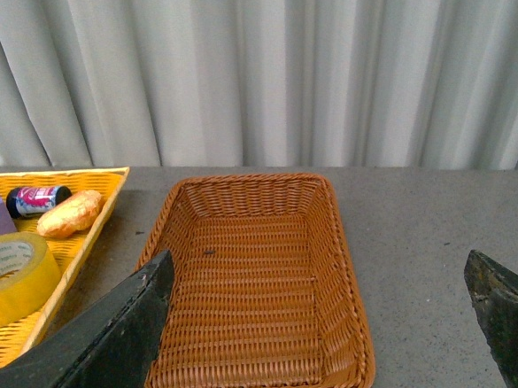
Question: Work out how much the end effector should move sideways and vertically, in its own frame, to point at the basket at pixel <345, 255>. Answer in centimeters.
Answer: 6.2 cm right, then 20.6 cm down

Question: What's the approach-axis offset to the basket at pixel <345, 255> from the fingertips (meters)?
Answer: 0.229 m

